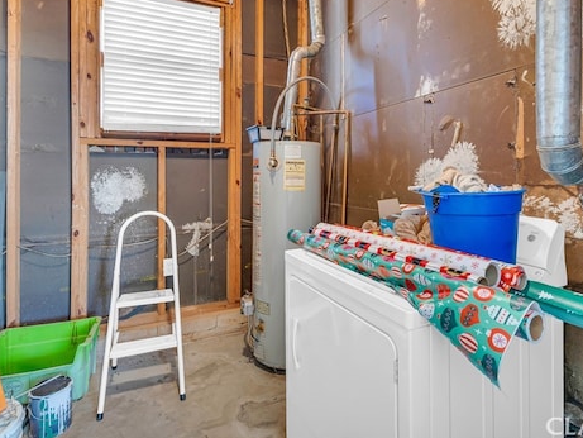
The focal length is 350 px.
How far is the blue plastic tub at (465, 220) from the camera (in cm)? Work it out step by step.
Edge pixels: (419, 192), (524, 192)
Real span ≈ 27.2 cm
Apparent span = 524 − 419 = 105 px
Distance from the camera = focal length × real span / apparent span = 350 × 27.2 / 105 = 90.7 cm
